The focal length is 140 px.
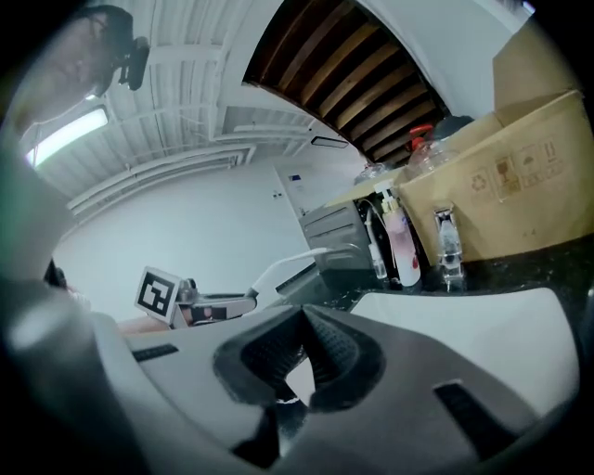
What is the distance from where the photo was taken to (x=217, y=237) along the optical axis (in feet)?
6.139

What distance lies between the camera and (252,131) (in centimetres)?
168.4

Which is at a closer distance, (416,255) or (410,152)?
(416,255)

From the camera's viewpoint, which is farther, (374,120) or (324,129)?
(324,129)

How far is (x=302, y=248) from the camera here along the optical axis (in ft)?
8.425

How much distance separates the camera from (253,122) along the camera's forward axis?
5.092 feet

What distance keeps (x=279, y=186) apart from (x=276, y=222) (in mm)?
707

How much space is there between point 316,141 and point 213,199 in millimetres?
2219

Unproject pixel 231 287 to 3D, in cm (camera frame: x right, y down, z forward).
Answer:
(-100.7, 74.5, 184.8)

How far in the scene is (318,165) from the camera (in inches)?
125.60

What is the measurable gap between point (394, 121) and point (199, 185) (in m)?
2.942

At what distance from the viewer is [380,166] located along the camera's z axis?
1.230 metres

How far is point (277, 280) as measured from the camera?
7.320 feet

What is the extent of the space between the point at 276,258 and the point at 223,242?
34.07 inches

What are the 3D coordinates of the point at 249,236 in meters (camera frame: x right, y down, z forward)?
(-0.808, 0.003, 2.113)

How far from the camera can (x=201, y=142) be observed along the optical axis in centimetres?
158.7

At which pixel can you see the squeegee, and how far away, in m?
(271, 271), 0.263 m

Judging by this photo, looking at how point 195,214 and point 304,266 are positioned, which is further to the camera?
point 304,266
